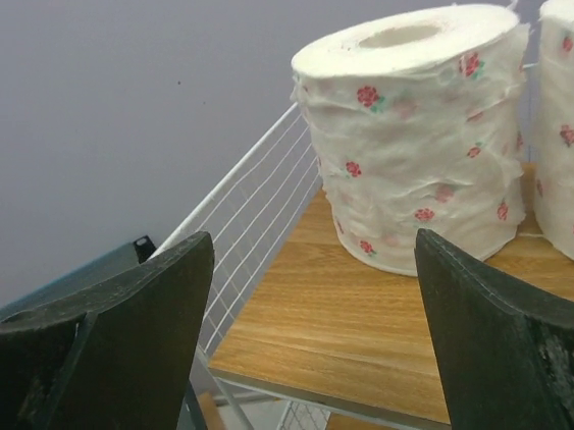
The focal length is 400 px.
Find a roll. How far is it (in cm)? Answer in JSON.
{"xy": [406, 98], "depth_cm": 16.0}
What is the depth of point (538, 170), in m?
0.206
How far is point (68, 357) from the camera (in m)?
0.066
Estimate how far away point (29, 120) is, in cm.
42.9
